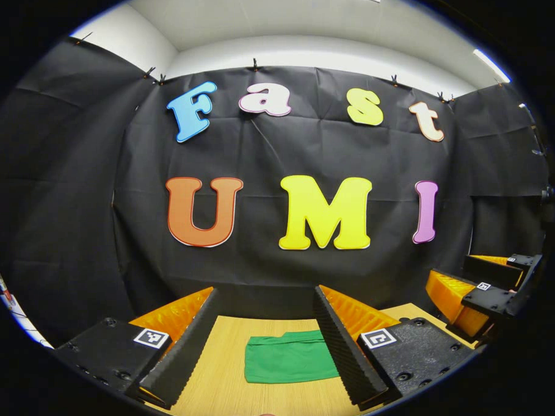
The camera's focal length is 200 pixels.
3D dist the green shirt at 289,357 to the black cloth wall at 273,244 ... 44 centimetres
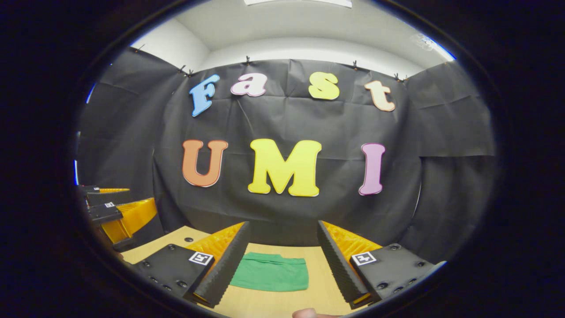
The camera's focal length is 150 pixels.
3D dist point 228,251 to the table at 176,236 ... 84 centimetres
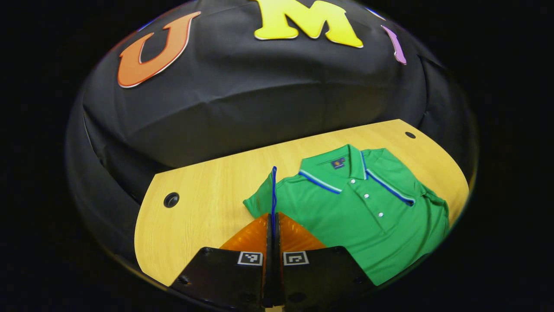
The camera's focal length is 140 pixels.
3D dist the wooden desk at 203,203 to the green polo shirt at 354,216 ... 28 centimetres
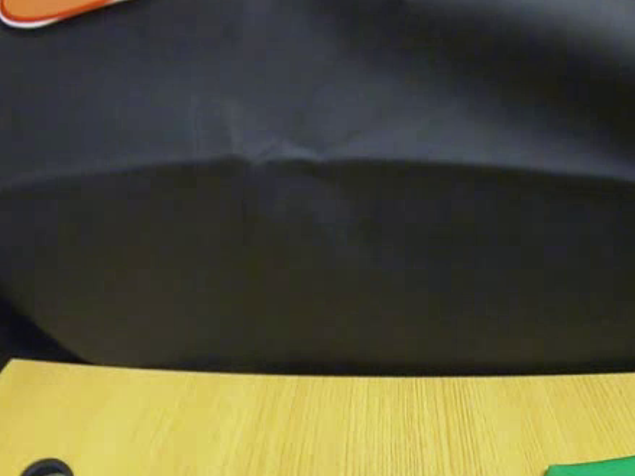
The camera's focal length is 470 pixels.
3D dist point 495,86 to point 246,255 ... 20 centimetres
